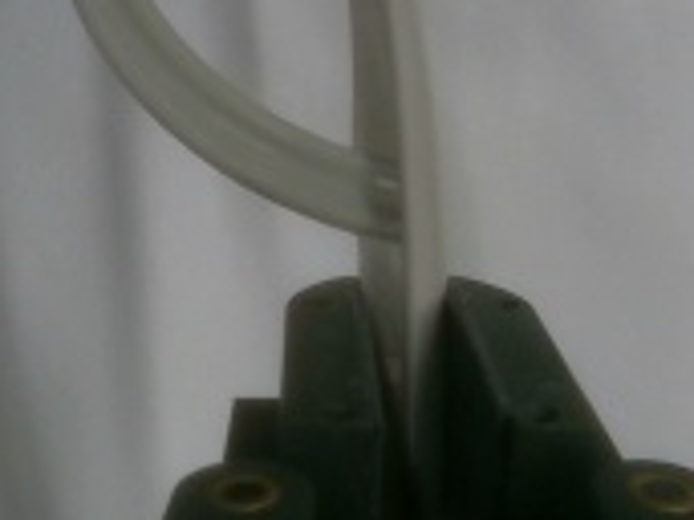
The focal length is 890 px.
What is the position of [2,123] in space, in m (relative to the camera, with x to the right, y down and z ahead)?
(-0.072, -0.028, 0.182)

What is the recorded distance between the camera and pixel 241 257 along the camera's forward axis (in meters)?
0.19

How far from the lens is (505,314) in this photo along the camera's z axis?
3.43 inches

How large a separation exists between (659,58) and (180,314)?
14.7cm

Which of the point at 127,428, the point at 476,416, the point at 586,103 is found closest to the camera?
the point at 476,416

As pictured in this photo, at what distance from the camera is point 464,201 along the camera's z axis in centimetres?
21.3

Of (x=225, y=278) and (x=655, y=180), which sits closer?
(x=225, y=278)

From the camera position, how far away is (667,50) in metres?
0.24

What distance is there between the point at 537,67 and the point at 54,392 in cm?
14.1

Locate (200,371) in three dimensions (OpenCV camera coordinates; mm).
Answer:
(-31, 23, 183)

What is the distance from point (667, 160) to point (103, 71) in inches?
5.68

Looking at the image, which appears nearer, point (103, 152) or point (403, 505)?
point (403, 505)

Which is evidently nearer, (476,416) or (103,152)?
(476,416)

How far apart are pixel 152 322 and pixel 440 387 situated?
10.7 centimetres

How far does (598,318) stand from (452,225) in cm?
4.4

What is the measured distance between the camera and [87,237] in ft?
0.60

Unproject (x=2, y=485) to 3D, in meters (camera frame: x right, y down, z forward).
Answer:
(-0.066, 0.043, 0.166)

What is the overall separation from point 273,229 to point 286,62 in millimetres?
40

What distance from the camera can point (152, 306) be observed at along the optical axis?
183 mm

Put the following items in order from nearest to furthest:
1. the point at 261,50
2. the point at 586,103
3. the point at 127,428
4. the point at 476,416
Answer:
the point at 476,416
the point at 127,428
the point at 261,50
the point at 586,103

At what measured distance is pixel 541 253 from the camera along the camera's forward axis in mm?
216

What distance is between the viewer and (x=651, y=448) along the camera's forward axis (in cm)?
21.3

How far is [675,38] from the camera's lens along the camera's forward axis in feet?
0.81
